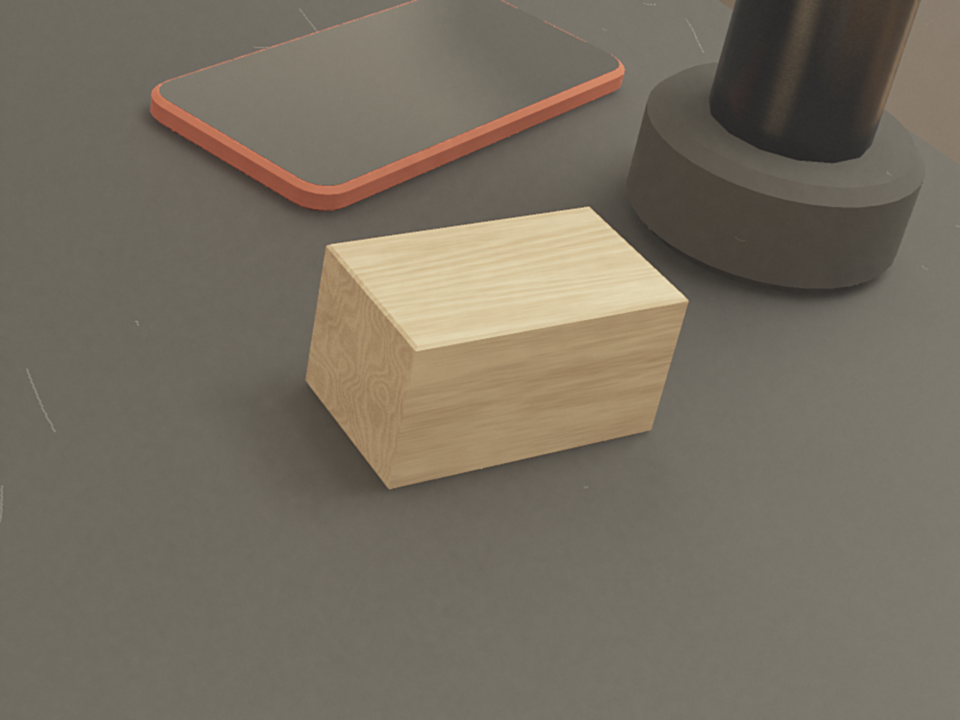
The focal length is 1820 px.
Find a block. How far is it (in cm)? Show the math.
Position in the image: (490, 342)
Opposite edges: (306, 374), (682, 319)
Span in pixels = √((682 - 306)² + (374 - 319)²) = 380 px
True span ≈ 9.1 cm
Distance = focal length × true span / span in pixels = 1820 × 9.1 / 380 = 43.6 cm
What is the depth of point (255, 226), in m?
0.499
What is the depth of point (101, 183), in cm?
50.3
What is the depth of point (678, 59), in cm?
64.2
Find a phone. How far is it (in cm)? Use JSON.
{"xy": [383, 97], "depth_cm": 55.8}
